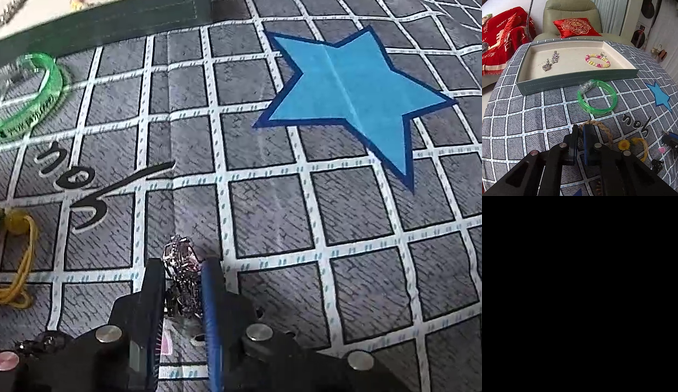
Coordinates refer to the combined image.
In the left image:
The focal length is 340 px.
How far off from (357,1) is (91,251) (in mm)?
277

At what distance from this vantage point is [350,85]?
0.619 ft

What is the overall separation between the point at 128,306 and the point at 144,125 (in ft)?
0.38

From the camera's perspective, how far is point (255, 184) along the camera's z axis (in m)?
0.16

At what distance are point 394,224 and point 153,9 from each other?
0.651 ft

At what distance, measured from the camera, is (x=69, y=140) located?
173mm

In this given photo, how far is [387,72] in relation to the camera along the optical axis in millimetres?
196

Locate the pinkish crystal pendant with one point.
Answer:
(180,251)

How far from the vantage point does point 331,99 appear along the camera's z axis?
0.602 feet

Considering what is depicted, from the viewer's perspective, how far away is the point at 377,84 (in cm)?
19.0

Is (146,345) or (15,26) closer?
(146,345)

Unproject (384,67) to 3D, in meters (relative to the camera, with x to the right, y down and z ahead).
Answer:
(0.099, -0.083, 0.198)

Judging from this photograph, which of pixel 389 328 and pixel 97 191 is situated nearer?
pixel 389 328

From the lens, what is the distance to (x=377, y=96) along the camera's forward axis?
185 millimetres

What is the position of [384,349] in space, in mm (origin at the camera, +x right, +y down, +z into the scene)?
(61, 62, 118)

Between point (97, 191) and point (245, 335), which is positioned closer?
point (245, 335)

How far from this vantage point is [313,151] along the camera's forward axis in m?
0.17

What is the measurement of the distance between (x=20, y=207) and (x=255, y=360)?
14.9 centimetres
